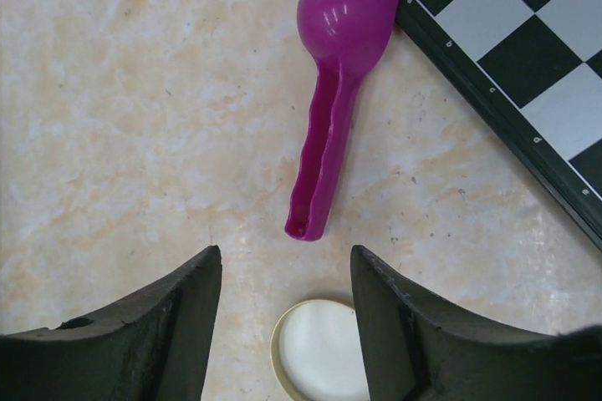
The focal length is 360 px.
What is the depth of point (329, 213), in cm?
25.5
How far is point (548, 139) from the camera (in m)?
0.189
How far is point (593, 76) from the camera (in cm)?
18.0
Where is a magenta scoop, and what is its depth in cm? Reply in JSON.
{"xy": [345, 27], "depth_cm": 20.5}
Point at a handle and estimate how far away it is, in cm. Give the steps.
Location: (338, 83)
Edges: (306, 240), (340, 63)
Size in the image = sqrt((340 - 306)^2 + (240 - 63)^2) = 180 px
Actual size: about 11.2 cm
Depth = focal length * actual size / size in the image = 360 * 11.2 / 180 = 22.4 cm
